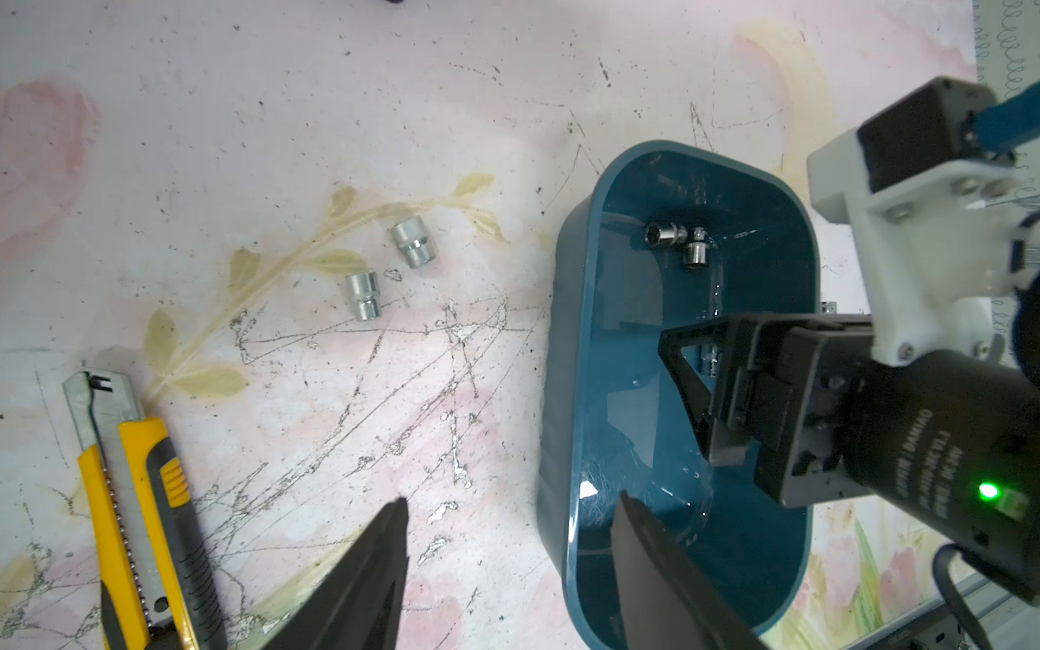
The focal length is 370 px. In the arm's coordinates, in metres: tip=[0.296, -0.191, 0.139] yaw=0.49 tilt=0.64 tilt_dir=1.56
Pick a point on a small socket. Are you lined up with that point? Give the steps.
Small socket: pixel (409, 233)
Going straight down, the gripper lands at: (441, 428)
Gap right in the picture ≈ -0.021 m
Gap up in the picture ≈ 0.099 m
Picture right, in the arm's axes = (cos(yaw), sin(yaw)) = (cos(0.49), sin(0.49)) = (0.882, 0.471)
Picture up, in the arm's axes = (-sin(yaw), cos(yaw)) = (-0.471, 0.882)
Move = gap right * picture right + gap up * picture up = -0.021 * (0.882, 0.471) + 0.099 * (-0.471, 0.882) = (-0.065, 0.077) m
New position = tip + move = (0.296, -0.191) + (-0.065, 0.077) = (0.231, -0.114) m
Distance to move = sqrt((-0.065)^2 + 0.077^2) = 0.101 m
Lined up (within 0.02 m)? 0.101 >= 0.02, so no
